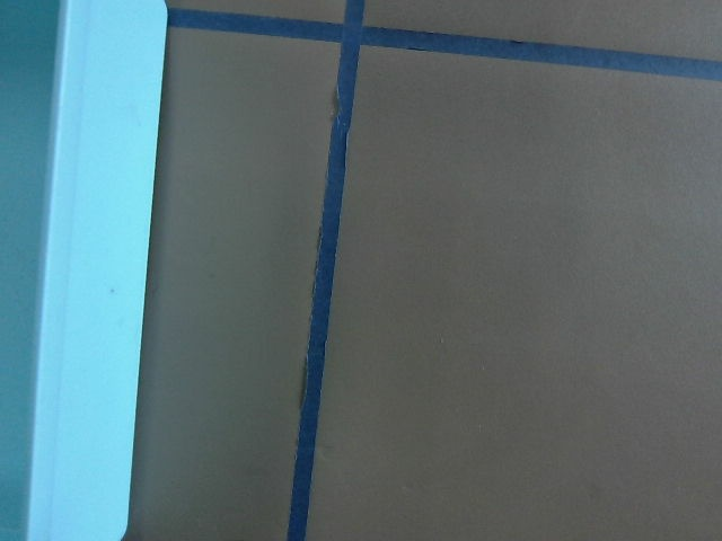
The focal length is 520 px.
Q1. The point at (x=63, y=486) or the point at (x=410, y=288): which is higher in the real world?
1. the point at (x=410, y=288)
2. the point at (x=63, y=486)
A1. 2

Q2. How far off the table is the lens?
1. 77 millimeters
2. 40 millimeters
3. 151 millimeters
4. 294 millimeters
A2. 4

